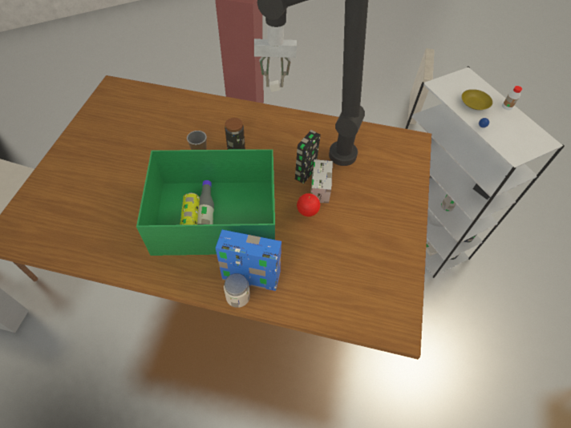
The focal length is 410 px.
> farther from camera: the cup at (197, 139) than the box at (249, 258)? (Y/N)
Y
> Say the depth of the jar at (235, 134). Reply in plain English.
From the viewpoint of this photo, the jar at (235, 134) is 4.8 feet away.
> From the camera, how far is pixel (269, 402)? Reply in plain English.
Judging by eye, pixel (269, 402) is 6.4 feet from the camera.
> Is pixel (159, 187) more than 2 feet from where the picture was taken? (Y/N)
Y
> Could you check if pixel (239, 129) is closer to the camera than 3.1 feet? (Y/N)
N
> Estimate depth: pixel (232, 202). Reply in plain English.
The camera's distance to pixel (232, 202) comes out to 4.8 feet.
